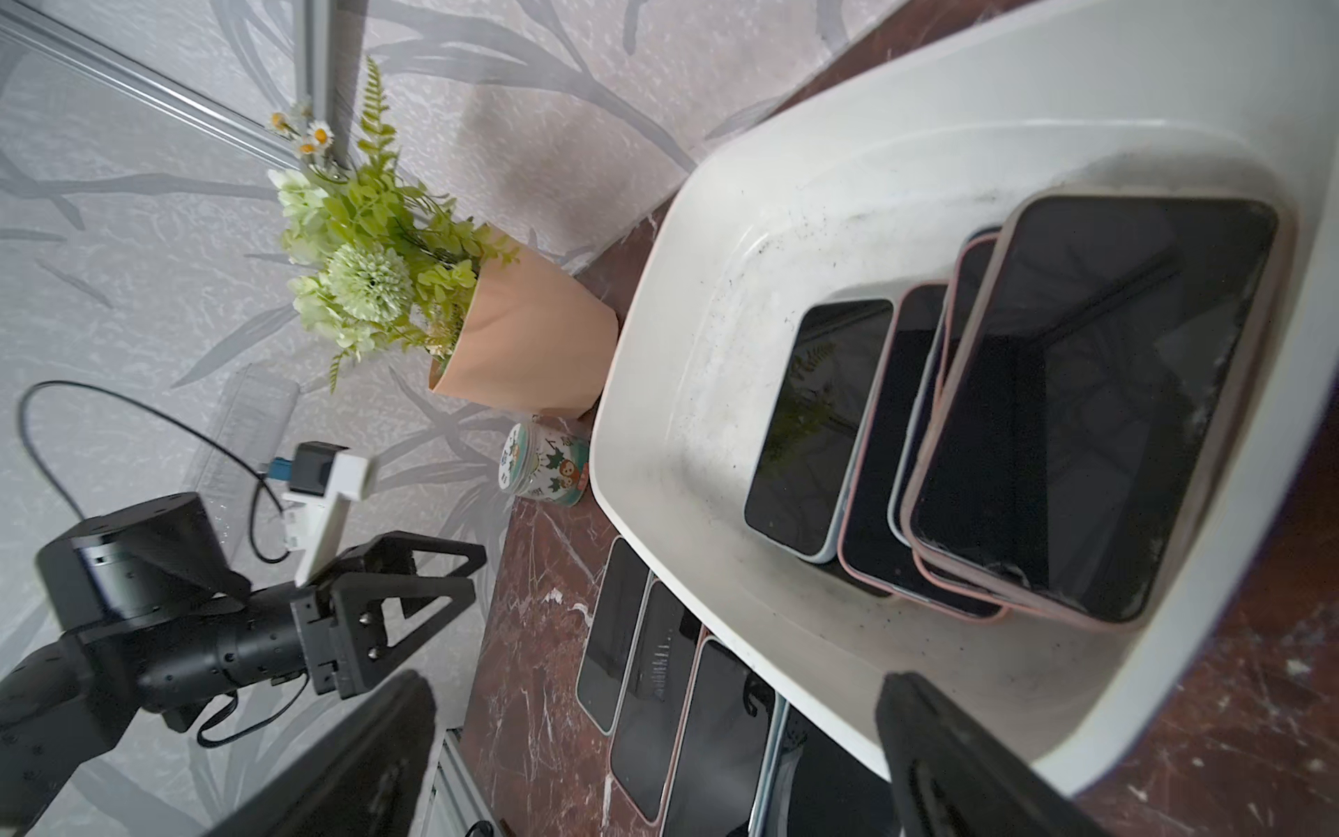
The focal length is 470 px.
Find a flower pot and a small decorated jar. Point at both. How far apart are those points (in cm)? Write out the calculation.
Flower pot: at (521, 333), depth ≈ 50.8 cm
Small decorated jar: at (542, 464), depth ≈ 53.7 cm
Gap across the image ≈ 13.4 cm
Depth gap = 53.7 - 50.8 = 2.9 cm
Straight-line distance = √(gap across the image² + depth gap²) = √(13.4² + 2.9²) = 13.7 cm
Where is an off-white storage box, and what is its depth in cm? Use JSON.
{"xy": [726, 361], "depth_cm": 41.0}
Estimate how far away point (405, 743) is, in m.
0.08
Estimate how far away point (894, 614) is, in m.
0.25
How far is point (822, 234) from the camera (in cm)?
35.6
